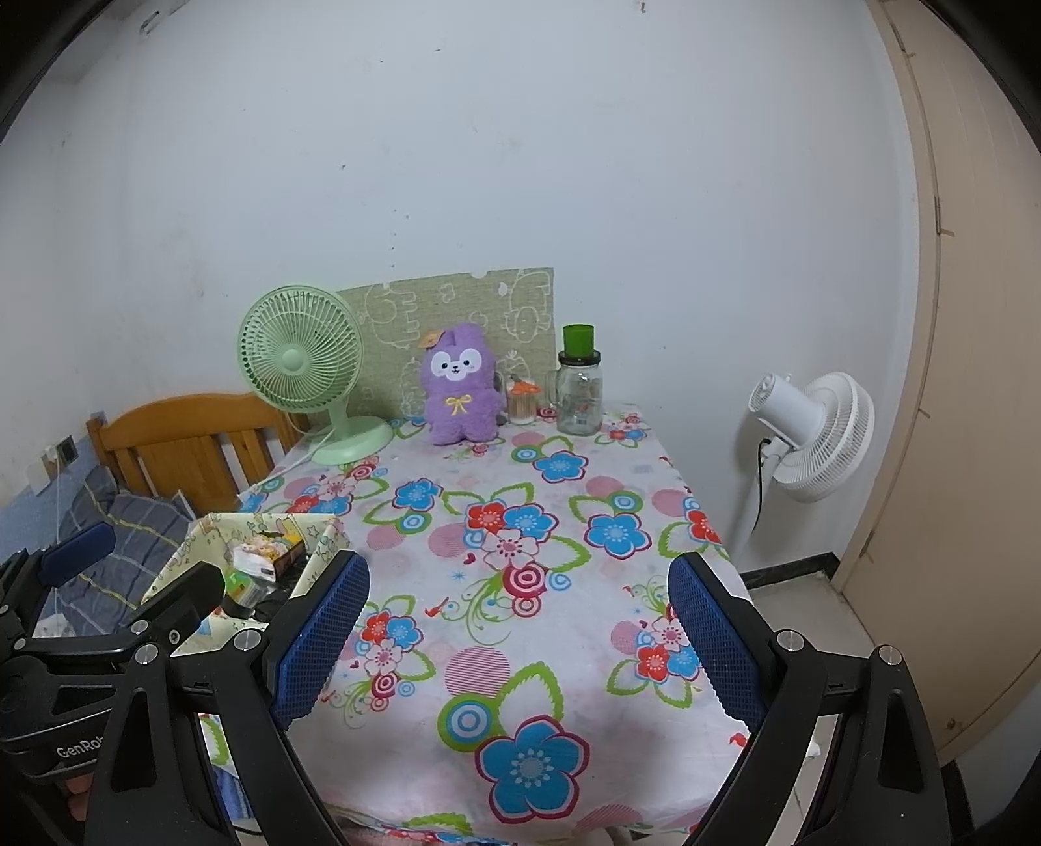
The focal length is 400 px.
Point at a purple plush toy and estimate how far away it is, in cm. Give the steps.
Position in the image: (457, 384)
Edge pixels: (423, 389), (495, 379)
Size in the image = √((495 − 423)² + (389 − 379)²) = 73 px
Physical size ≈ 13.1 cm
Distance = focal length × physical size / size in the image = 400 × 13.1 / 73 = 71.8 cm
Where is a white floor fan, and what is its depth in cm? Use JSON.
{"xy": [814, 433], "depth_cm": 63.9}
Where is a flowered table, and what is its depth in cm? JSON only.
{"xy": [521, 586], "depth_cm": 40.5}
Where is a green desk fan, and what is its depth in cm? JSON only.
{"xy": [303, 371], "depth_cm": 54.4}
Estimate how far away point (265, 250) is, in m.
0.65
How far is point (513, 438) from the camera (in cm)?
70.4
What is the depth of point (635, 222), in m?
0.66
